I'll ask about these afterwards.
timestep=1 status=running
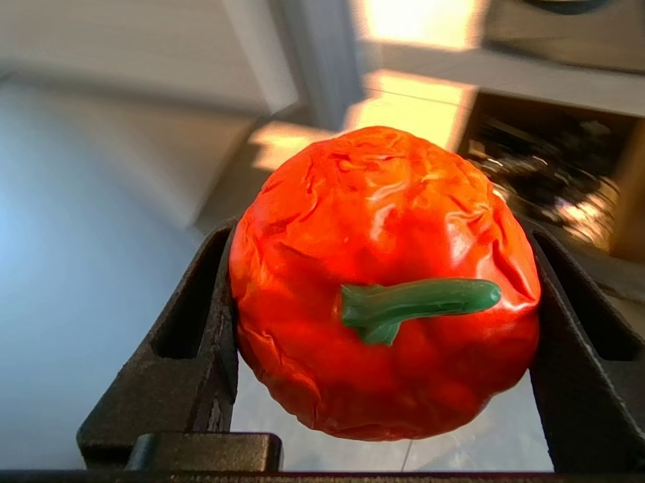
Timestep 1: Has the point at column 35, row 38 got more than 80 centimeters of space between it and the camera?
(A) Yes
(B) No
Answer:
B
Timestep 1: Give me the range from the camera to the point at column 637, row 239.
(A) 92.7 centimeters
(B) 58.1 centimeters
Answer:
A
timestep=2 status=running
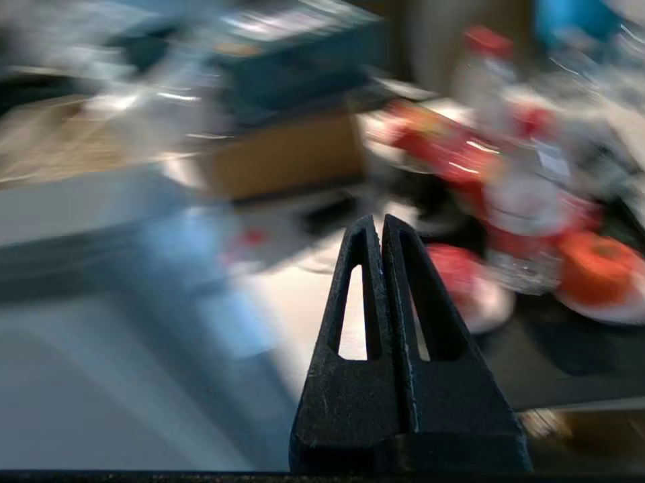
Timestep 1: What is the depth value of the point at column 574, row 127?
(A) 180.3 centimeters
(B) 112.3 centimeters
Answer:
B
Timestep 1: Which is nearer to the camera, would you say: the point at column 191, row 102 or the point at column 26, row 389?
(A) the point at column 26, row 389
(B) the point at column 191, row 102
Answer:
B
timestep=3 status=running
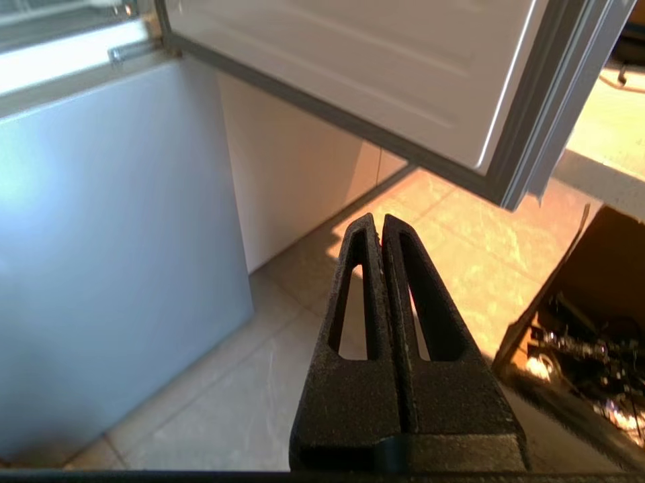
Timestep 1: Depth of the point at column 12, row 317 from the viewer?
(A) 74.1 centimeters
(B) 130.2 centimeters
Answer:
A
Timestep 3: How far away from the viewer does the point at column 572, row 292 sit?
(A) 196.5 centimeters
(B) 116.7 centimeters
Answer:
B
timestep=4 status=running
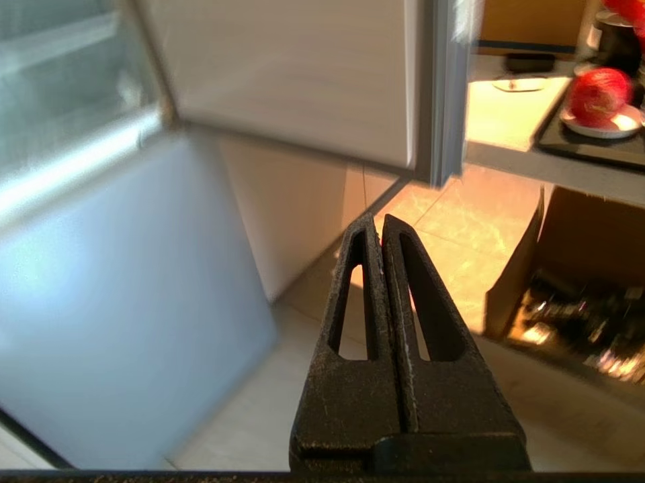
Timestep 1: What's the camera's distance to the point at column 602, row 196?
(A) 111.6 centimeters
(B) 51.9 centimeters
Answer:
A
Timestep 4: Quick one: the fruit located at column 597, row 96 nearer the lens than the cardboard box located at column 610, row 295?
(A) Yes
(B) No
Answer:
A
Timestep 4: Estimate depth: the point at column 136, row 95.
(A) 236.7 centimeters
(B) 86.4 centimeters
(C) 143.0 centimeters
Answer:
B
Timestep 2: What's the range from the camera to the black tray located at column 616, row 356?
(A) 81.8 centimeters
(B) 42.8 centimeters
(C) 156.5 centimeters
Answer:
B
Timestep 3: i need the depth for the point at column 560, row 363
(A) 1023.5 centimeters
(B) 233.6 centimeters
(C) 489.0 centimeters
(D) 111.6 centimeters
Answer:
D
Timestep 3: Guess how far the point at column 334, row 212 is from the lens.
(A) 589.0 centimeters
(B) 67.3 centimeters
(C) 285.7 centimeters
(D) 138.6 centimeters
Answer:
D
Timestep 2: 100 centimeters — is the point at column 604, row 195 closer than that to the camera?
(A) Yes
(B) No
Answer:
A
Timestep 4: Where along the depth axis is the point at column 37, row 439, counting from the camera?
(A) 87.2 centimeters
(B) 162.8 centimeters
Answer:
A
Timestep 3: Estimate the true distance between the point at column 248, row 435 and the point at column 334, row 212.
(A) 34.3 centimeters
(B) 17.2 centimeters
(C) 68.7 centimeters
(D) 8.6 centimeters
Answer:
C
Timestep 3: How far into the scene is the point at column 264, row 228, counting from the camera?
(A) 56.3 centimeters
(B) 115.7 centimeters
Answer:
B
